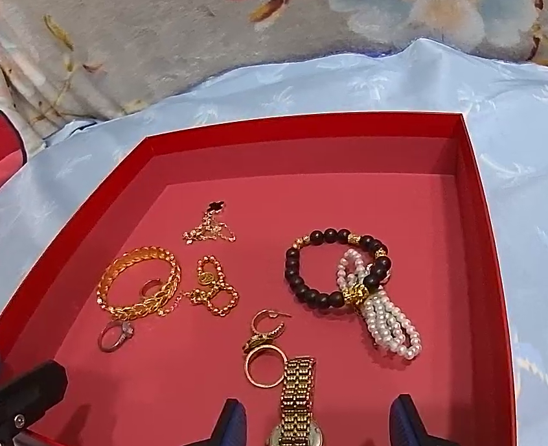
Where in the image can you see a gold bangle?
[140, 284]

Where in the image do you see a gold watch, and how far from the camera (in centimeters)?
[296, 421], 14.6 centimeters

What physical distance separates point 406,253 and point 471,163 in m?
0.06

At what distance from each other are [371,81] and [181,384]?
31.8cm

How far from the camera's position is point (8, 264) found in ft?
1.07

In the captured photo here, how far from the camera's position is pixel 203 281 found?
0.757 ft

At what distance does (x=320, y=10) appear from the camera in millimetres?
408

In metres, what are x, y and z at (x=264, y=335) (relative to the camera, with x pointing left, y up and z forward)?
(0.005, -0.054, 0.189)

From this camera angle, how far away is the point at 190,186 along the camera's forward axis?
1.058 ft

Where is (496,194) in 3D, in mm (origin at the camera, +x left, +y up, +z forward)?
(-144, 25, 237)

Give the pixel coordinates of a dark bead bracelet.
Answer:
(315, 284)

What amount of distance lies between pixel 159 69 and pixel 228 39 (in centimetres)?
10.4

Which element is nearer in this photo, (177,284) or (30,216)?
(177,284)

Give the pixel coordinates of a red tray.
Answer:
(484, 239)

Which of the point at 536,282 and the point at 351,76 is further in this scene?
the point at 351,76

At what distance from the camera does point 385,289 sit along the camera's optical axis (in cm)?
19.6

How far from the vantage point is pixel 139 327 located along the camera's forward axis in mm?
215

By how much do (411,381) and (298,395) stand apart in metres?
0.05

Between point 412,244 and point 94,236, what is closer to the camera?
point 412,244

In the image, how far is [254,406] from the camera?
0.525ft

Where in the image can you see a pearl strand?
(390, 323)

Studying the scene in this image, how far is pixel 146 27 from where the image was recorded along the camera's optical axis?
1.476 feet
